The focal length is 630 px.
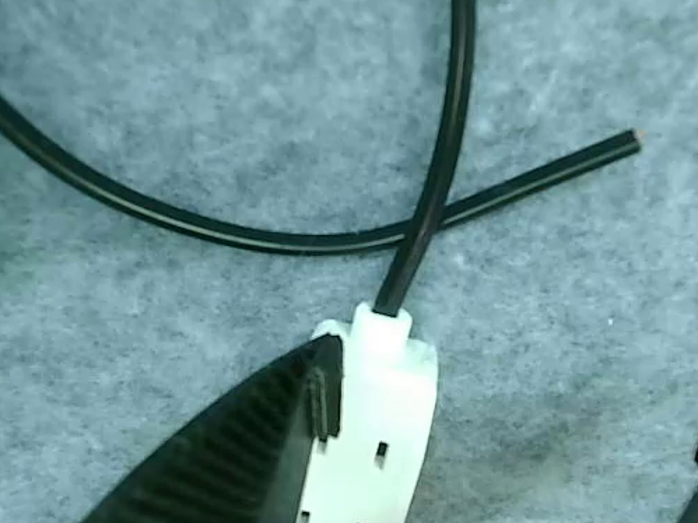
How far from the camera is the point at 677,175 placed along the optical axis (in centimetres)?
11.6

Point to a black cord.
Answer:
(455, 113)

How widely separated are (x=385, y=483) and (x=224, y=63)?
9.1cm

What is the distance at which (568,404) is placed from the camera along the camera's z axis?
0.468 ft

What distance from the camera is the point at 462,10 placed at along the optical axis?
99mm

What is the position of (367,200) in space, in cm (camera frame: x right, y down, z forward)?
(0.4, -1.2, 12.2)

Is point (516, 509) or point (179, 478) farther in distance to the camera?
point (516, 509)

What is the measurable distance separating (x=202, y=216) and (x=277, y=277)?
19mm

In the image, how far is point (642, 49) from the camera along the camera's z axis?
10.7 centimetres

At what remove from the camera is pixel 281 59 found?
111 mm

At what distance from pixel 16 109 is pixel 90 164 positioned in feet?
0.050

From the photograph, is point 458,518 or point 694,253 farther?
point 458,518

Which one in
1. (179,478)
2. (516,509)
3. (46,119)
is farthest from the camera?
(516,509)

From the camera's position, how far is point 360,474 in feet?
0.450

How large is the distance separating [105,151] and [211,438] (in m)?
0.059

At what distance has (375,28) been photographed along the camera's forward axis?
10.7 centimetres

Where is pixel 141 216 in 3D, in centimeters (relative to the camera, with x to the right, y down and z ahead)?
(-3.8, -0.9, 12.0)

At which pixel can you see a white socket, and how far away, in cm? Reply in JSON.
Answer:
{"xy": [368, 456], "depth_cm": 13.5}

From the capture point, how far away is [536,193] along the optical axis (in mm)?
120
